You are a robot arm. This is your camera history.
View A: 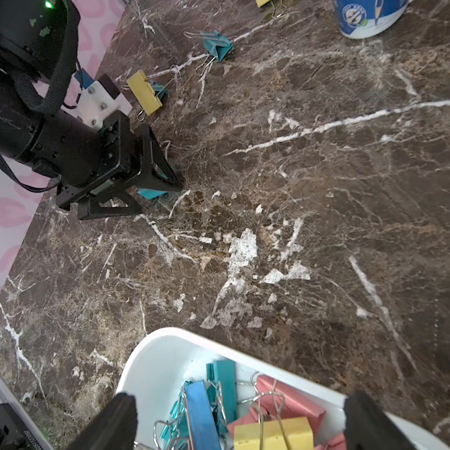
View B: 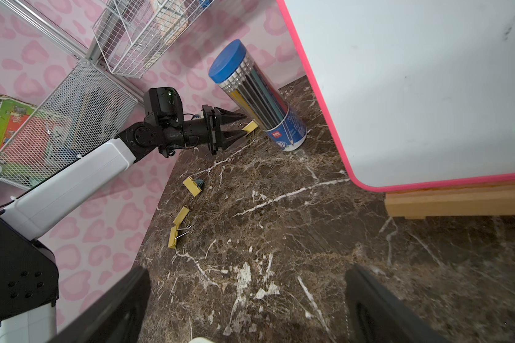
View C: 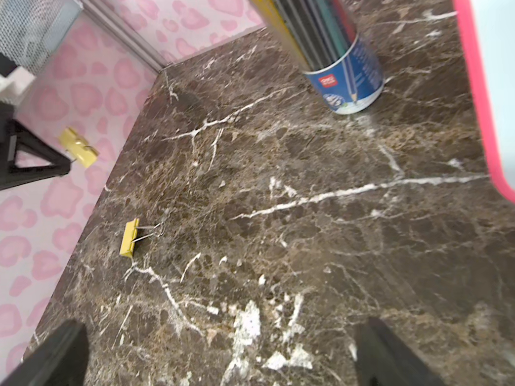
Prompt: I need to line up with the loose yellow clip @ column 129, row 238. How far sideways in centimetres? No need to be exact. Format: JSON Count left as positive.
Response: {"left_cm": 14}

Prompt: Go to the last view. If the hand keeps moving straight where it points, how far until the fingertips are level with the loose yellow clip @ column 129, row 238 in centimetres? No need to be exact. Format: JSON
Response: {"answer_cm": 34}

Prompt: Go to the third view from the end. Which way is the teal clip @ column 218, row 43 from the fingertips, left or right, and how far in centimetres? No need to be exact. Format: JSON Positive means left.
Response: {"left_cm": 3}

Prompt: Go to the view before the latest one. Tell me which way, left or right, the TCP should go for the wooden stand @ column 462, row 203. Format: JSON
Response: {"answer": "right"}

